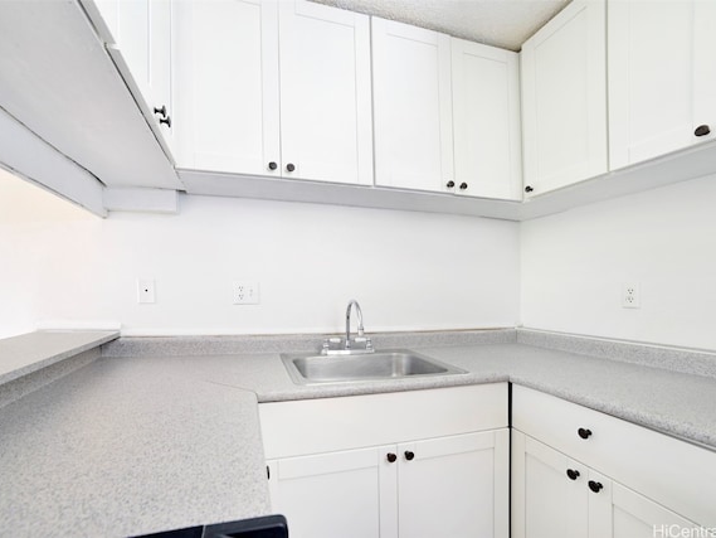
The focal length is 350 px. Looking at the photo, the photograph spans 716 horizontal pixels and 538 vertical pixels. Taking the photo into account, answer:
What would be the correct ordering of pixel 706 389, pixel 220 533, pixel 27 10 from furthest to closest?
pixel 706 389
pixel 27 10
pixel 220 533

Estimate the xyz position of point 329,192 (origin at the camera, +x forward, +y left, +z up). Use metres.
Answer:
(1.49, 0.13, 0.33)

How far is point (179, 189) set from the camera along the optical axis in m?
1.45

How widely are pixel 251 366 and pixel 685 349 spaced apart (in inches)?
61.1

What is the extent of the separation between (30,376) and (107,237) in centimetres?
66

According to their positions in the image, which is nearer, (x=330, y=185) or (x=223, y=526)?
(x=223, y=526)

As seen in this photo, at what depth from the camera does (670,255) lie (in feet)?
4.27

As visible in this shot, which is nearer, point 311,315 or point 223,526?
point 223,526

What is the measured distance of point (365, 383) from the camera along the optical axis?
1.14m

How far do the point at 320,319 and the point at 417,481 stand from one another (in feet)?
2.55

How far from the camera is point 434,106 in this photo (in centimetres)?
152

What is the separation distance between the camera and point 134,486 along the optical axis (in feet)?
1.67

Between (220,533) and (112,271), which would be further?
(112,271)

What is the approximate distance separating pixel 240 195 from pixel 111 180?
47 cm

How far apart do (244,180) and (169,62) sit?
1.41ft

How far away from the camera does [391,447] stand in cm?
115

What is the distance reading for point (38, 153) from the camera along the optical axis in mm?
944

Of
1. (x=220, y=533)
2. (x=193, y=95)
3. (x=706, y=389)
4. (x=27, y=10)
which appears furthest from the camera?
(x=193, y=95)

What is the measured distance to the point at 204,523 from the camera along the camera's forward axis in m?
0.43

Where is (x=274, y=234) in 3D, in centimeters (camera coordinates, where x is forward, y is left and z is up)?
(162, 39, 16)

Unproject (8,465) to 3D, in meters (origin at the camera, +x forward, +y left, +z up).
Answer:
(0.56, 0.57, -0.32)

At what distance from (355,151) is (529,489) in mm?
1370

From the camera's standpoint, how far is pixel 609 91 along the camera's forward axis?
1242mm
